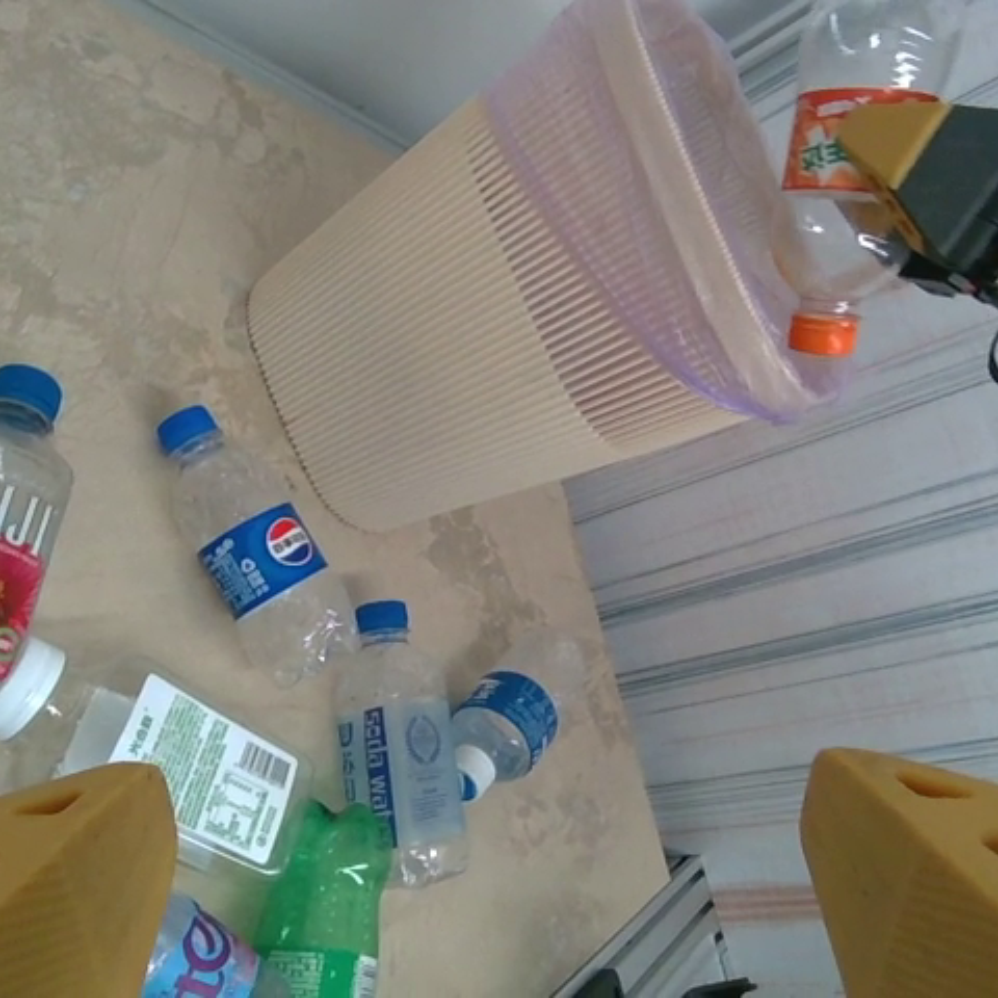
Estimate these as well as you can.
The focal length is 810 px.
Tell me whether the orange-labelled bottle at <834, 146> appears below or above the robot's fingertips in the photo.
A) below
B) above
B)
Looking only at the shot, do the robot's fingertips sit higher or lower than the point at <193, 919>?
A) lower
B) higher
B)
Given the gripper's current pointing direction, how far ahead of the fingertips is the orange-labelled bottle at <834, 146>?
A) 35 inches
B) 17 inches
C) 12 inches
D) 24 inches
C)
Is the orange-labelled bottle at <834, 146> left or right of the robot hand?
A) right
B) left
A)
